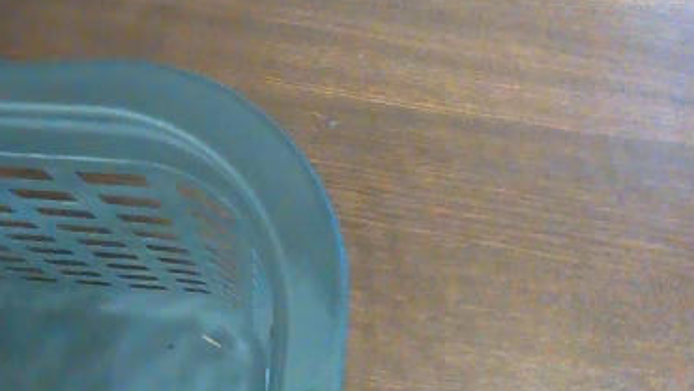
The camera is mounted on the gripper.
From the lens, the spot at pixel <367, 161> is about 0.474 m away.
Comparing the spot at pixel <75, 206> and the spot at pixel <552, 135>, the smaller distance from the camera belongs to the spot at pixel <75, 206>.
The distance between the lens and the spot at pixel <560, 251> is 0.458 m.
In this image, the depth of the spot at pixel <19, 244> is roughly 0.317 m.
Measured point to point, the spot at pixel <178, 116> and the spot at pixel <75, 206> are 0.098 m apart.
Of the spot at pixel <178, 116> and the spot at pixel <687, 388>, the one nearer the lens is the spot at pixel <178, 116>.
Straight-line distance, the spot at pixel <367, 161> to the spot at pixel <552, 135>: 0.148 m.
